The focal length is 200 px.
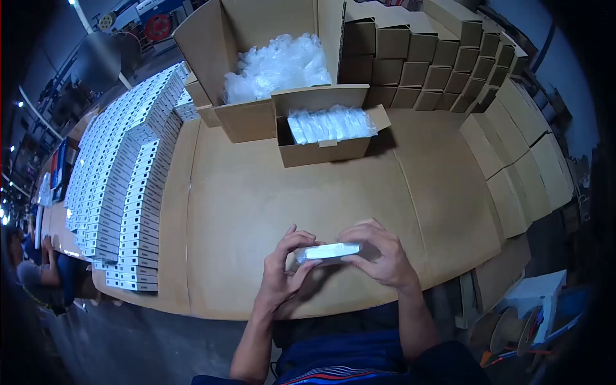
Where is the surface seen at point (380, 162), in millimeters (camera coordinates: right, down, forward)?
(211, -84, 507)

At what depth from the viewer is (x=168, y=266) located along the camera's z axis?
41.8 centimetres

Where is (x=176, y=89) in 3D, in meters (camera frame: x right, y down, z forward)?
(-0.441, -0.361, 0.515)

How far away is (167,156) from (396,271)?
0.682 metres

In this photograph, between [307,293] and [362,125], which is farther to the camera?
[362,125]

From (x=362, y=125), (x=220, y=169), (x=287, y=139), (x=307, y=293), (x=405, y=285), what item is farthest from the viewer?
(x=220, y=169)

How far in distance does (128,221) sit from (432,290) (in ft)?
5.088

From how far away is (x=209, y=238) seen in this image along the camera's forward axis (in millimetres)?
449

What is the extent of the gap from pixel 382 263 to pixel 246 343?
298 mm

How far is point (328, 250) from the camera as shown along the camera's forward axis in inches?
11.93

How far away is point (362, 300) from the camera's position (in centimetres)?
38.1

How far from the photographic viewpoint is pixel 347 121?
434mm

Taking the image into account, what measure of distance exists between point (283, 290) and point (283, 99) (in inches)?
15.78

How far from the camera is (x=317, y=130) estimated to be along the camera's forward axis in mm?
430

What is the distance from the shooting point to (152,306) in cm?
35.7

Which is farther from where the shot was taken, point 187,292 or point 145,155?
point 145,155

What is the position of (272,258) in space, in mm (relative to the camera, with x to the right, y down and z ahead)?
(-46, 99, 286)

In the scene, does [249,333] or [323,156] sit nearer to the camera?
[249,333]

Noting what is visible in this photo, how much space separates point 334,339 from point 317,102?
57.5 centimetres

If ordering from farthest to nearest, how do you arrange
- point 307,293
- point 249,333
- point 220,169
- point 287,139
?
point 220,169, point 287,139, point 307,293, point 249,333

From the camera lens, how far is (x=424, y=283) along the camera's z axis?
1.224 ft

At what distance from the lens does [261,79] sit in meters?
0.433

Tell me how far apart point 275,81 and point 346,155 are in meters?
0.263
